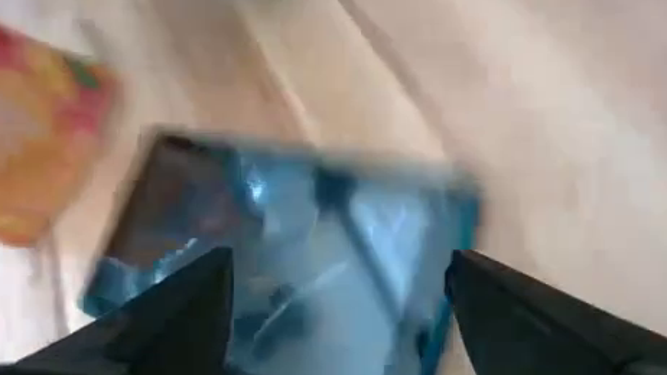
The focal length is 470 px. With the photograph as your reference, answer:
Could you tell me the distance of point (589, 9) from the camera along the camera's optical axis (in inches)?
8.94

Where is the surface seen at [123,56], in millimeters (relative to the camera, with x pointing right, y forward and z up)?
(-168, 363, 104)

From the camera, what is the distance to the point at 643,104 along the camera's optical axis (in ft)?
0.66

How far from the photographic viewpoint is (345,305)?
0.694 ft

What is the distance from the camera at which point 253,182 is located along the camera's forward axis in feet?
0.85

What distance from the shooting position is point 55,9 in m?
0.44

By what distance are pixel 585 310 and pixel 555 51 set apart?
0.18m

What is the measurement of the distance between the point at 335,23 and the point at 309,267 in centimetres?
15.3

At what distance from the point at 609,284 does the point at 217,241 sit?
182 mm

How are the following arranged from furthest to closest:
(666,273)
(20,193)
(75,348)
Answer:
1. (20,193)
2. (666,273)
3. (75,348)

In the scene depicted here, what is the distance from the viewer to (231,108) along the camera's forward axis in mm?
293

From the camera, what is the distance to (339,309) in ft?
0.69

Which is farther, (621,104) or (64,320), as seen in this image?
(64,320)

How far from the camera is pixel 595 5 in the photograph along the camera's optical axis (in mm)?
227

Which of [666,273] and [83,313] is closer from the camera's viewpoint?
[666,273]

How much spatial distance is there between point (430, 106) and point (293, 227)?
3.64 inches

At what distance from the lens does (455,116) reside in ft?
0.76

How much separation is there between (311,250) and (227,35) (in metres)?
0.18

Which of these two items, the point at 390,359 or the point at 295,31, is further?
the point at 295,31

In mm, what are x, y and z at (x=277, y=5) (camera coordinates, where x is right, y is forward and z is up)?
(-38, 316, 124)

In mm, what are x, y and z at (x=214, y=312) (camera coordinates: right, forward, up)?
(-22, 84, -23)

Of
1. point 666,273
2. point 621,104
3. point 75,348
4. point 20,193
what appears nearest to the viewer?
point 75,348

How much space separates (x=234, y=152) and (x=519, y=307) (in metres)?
0.22
